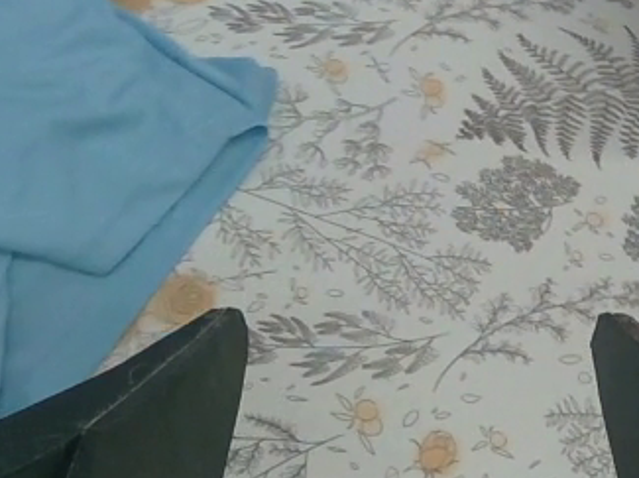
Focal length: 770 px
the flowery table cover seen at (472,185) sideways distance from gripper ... right: 2.6 centimetres
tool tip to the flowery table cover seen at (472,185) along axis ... 21.3 centimetres
